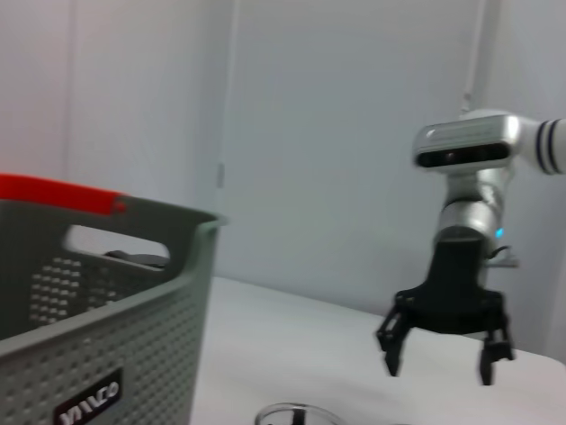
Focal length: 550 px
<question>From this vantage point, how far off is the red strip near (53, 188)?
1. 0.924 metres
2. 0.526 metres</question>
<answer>2</answer>
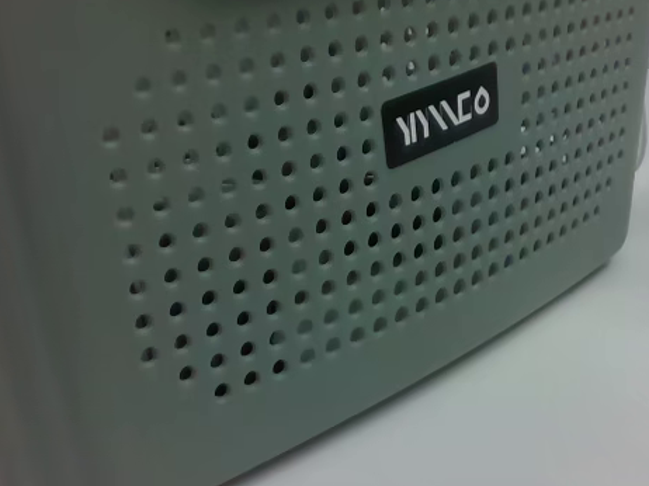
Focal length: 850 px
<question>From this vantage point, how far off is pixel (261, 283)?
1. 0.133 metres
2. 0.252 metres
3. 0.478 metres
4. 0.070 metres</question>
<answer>2</answer>
